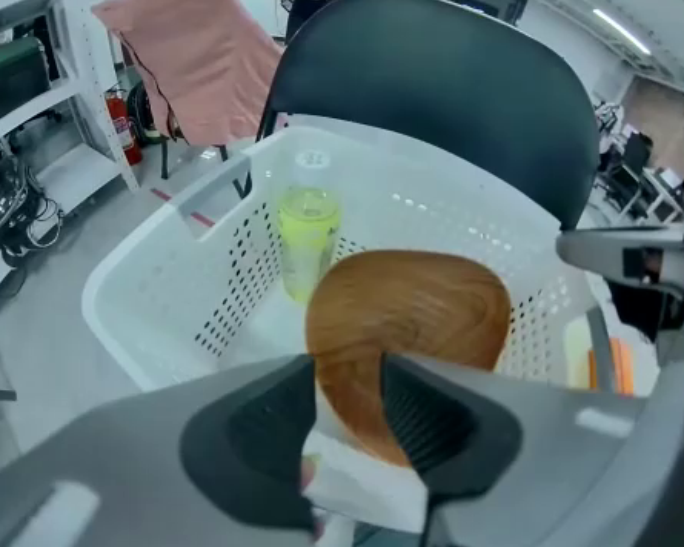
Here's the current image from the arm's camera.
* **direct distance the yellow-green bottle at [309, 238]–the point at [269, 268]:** 11.3 cm
